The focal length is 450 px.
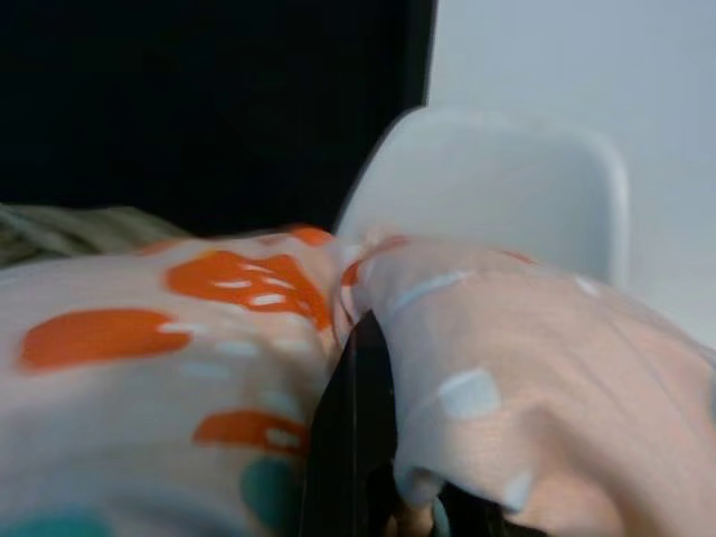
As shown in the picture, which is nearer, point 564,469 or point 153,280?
point 564,469

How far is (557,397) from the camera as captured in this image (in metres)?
0.064

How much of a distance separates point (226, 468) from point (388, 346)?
0.031 m

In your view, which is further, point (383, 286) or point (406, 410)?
point (383, 286)

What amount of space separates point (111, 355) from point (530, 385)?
7.0 cm

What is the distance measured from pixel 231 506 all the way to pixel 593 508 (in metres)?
0.050

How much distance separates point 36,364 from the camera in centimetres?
7.8

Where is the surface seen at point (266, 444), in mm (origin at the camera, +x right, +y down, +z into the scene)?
(-15, 29, 73)

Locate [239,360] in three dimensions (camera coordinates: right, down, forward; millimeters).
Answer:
(-22, 18, 86)

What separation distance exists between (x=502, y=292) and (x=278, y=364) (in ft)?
0.145

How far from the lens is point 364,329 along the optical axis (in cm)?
8.1

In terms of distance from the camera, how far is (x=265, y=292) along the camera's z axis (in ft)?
0.367

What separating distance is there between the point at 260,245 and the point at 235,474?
0.080 meters

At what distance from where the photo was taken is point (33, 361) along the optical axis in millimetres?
79

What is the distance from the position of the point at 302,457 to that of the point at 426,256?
1.85 inches

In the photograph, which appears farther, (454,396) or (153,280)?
(153,280)

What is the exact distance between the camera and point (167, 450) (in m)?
0.067

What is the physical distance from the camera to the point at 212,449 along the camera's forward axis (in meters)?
0.069

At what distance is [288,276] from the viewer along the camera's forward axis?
0.400 ft

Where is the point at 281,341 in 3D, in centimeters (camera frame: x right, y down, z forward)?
(-1.6, 1.7, 9.6)

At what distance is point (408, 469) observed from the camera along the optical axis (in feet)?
0.201
